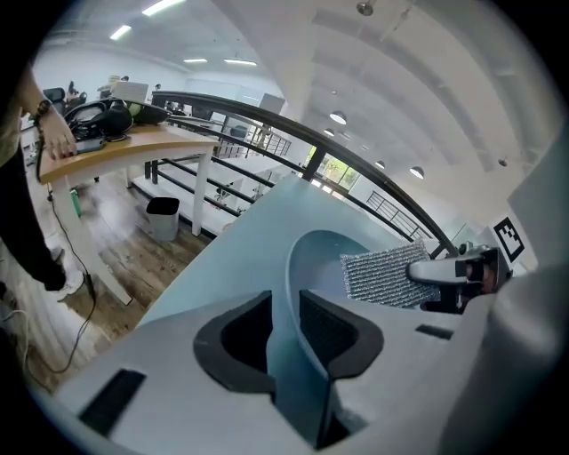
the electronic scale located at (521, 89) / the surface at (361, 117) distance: no electronic scale in this image
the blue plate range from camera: 20.3 cm
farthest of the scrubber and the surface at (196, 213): the surface at (196, 213)
